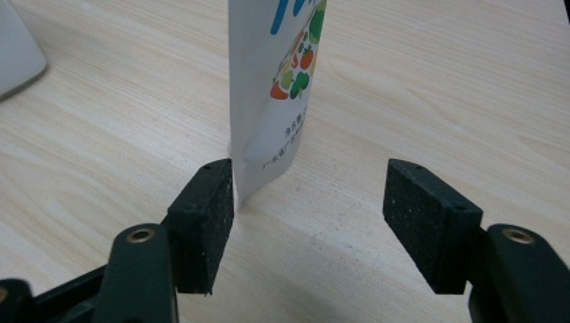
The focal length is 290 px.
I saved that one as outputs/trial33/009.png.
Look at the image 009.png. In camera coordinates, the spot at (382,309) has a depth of 13.6 cm.
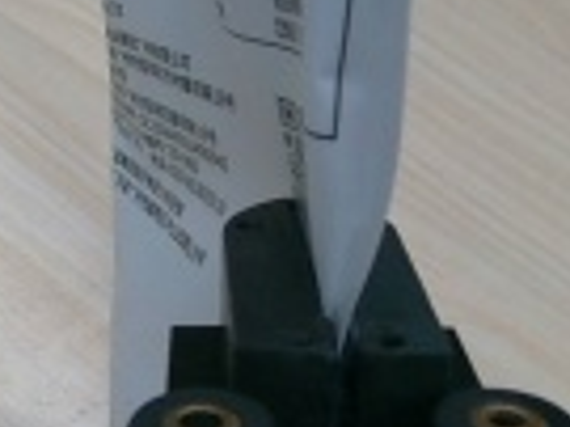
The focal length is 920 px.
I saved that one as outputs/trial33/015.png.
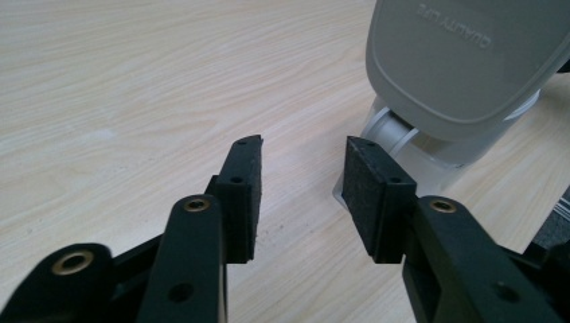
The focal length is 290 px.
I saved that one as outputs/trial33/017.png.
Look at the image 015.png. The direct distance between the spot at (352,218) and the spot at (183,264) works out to 6.0 cm.
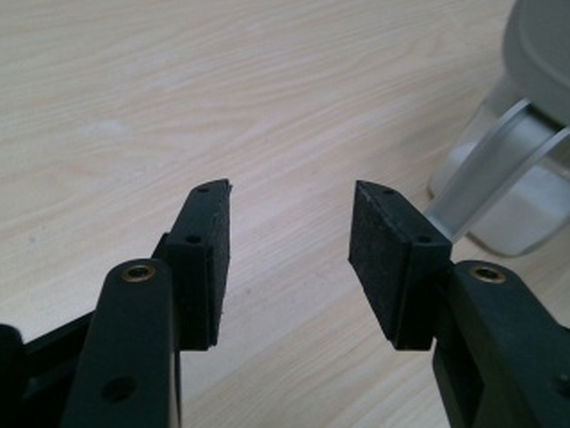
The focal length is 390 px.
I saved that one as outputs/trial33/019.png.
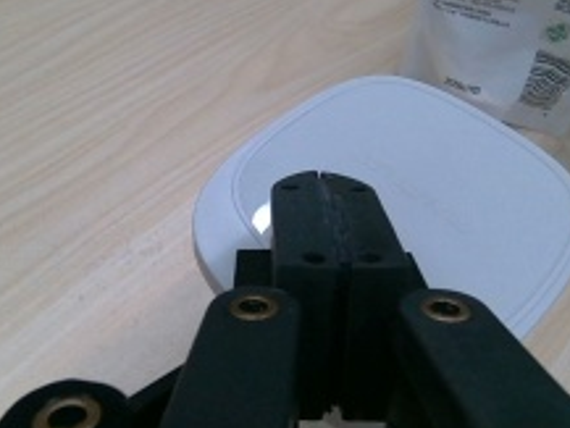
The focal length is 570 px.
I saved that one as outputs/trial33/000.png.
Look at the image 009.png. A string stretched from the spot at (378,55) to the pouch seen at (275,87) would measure 16.9 cm.
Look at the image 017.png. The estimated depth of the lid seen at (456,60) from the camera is 11.7 cm.
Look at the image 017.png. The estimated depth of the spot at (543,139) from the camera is 30.4 cm.
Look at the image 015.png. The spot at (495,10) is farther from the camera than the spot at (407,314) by 28.5 cm.
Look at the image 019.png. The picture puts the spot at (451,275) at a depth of 7.8 cm.
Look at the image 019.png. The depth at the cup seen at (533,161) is 16.0 cm.
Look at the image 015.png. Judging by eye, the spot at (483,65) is 34.2 cm from the camera.
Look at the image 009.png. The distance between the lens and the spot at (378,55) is 25.8 cm.
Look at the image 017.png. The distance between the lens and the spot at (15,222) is 18.7 cm.
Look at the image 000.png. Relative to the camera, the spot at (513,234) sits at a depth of 12.8 cm.
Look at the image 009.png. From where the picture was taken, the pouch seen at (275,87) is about 12.6 cm away.
